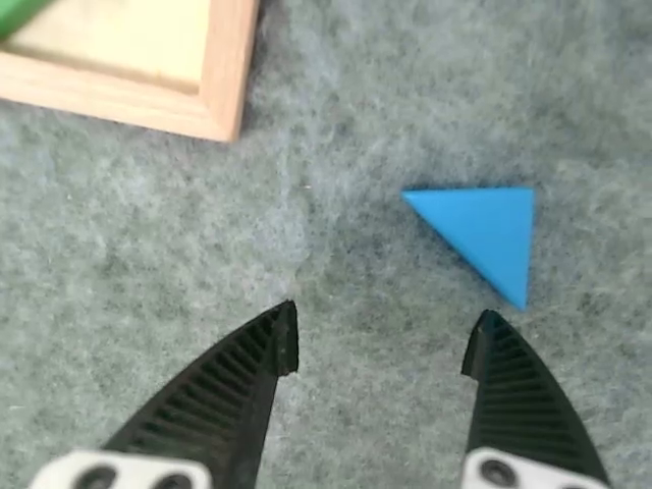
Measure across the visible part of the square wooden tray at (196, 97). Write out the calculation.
True span ≈ 5.7 cm
Edge pixels: (15, 35), (246, 71)
Span in the image = √((246 − 15)² + (71 − 35)²) = 234 px
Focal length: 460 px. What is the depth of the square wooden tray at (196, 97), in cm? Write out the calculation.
Distance from the camera = focal length × true span ÷ span in the image = 460 × 5.7 ÷ 234 = 11.2 cm
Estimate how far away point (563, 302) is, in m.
0.14
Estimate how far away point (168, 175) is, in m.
0.12
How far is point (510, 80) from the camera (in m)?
0.12
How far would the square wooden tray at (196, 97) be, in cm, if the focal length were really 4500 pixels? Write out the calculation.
Distance from the camera = focal length × true span ÷ span in the image = 4500 × 5.7 ÷ 234 = 109.6 cm
